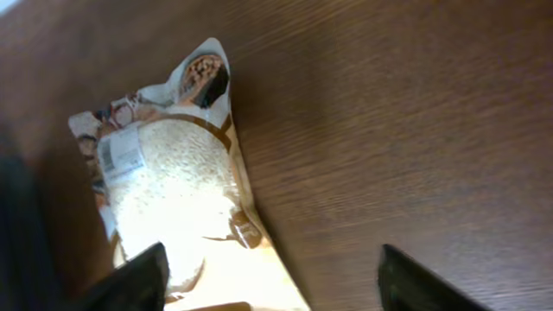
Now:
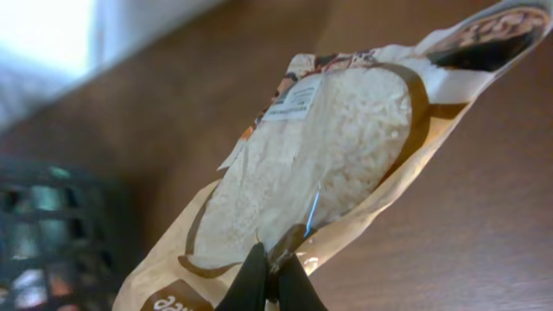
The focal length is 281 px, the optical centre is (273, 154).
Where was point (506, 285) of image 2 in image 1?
[493, 295]
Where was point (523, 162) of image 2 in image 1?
[524, 128]
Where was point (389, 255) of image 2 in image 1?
[342, 255]
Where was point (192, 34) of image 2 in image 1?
out of view
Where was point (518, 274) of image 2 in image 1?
[510, 281]
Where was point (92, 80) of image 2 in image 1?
out of view
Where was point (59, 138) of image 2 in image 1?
out of view
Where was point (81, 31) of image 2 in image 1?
out of view
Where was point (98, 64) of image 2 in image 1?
out of view
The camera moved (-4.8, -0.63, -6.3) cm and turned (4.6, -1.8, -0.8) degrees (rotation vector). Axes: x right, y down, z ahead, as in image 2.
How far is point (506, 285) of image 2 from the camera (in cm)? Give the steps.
Same point in image 1: (493, 295)
Lens distortion: small
Without the rotation = (493, 295) rotated by (-4.6, 1.8, 0.8) degrees = (516, 332)
Parallax in y = 332 − 285 = 47 px
Pixels from centre = 332 − 154 = 178 px
Depth = (focal length × move down − pixels from centre × move ahead) ÷ parallax = (281 × (-0.63) − 178 × (-6.3)) ÷ 47 = (-177.03 − (-1121.4)) ÷ 47 = 944.37 ÷ 47 = 20.1 cm
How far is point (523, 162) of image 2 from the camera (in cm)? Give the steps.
Same point in image 1: (524, 128)
Lens distortion: small
Without the rotation = (524, 128) rotated by (-4.6, 1.8, 0.8) degrees = (540, 154)
Parallax in x = 540 − 523 = 17 px
Pixels from centre = 540 − 273 = 267 px
Depth = (focal length × move right − pixels from centre × move ahead) ÷ parallax = (281 × (-4.8) − 267 × (-6.3)) ÷ 17 = (-1348.8 − (-1682.1)) ÷ 17 = 333.3 ÷ 17 = 19.6 cm
